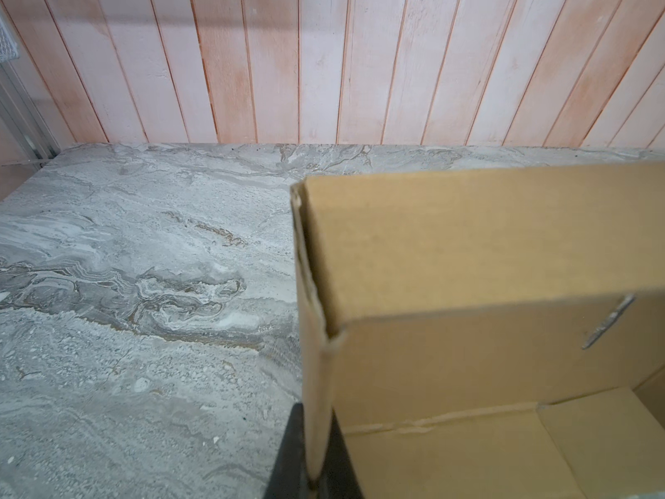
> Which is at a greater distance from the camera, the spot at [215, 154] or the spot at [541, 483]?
the spot at [215, 154]
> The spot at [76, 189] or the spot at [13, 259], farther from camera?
the spot at [76, 189]
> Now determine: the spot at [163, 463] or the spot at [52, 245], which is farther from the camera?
the spot at [52, 245]
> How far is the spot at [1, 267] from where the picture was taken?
~25.2 cm
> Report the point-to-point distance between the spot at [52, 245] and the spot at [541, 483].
~44.6 cm
